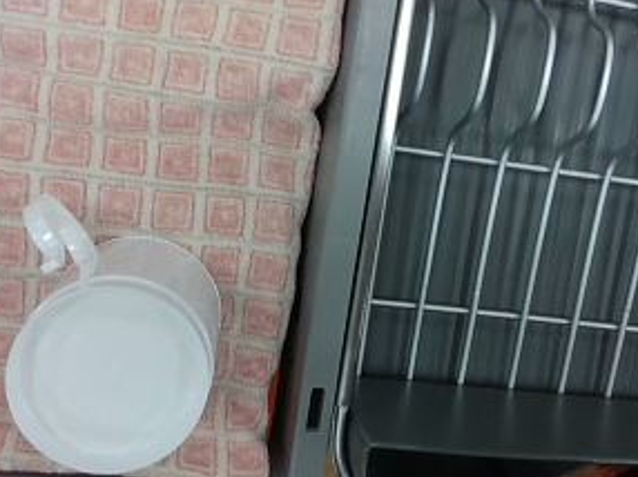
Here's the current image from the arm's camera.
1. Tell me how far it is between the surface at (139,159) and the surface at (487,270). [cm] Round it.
About 20 cm apart.
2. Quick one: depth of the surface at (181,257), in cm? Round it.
Around 30 cm.
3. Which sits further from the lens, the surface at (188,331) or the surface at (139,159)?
The surface at (139,159) sits farther back.
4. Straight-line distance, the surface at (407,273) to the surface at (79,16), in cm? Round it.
Straight line: 21 cm.
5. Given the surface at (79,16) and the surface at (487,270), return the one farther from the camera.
The surface at (487,270) is more distant.
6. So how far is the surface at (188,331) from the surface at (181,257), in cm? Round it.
Looks like 7 cm.
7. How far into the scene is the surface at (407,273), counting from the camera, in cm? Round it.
The depth is 38 cm.
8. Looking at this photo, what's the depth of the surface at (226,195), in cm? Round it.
Looks like 30 cm.
